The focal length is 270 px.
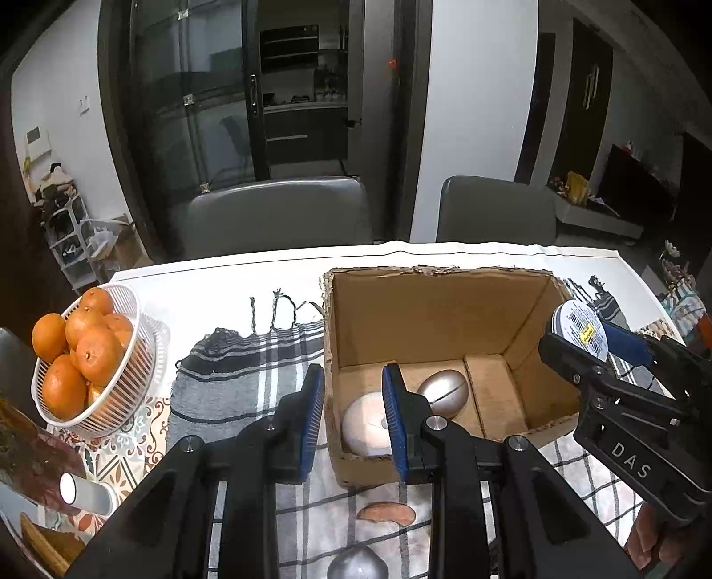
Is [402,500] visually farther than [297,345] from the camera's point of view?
No

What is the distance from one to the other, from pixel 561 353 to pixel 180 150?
156.0 cm

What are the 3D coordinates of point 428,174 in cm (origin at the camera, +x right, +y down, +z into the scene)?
(37.5, -63.3, 121.3)

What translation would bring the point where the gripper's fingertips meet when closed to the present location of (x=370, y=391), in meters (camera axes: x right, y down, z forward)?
(0.019, 0.063, 0.160)

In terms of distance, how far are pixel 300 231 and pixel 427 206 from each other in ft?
3.455

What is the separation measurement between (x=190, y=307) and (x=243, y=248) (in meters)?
0.163

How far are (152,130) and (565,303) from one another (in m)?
1.634

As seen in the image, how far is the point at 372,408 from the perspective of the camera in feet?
0.792

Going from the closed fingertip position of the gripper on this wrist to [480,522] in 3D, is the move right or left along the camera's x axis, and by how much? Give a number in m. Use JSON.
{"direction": "right", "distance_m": 0.030}

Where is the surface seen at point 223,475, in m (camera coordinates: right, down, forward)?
(-0.039, 0.053, 0.064)

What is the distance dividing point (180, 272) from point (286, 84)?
3167 mm

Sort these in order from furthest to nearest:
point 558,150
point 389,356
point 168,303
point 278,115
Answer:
point 278,115 → point 558,150 → point 168,303 → point 389,356

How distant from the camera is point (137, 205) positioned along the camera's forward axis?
1.076 meters

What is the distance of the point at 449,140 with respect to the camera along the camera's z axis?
1080 mm

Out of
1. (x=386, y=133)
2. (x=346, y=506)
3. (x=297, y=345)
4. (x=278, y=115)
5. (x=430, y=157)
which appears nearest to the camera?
(x=346, y=506)

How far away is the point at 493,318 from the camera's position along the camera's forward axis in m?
0.265

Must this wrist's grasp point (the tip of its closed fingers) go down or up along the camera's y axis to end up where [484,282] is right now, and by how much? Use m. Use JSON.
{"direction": "up", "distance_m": 0.054}

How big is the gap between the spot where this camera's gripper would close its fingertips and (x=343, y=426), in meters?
0.139

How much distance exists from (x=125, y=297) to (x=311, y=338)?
0.309 m

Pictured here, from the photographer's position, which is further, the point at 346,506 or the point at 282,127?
the point at 282,127

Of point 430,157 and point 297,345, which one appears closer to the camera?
point 297,345

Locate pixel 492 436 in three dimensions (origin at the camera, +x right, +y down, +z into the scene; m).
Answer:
(0.157, 0.150, 0.253)

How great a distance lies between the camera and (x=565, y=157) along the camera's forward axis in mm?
1767

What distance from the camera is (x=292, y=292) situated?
0.416m

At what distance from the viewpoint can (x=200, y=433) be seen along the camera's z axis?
0.250m

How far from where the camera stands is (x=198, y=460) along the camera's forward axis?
0.198 ft

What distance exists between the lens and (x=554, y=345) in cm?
11.9
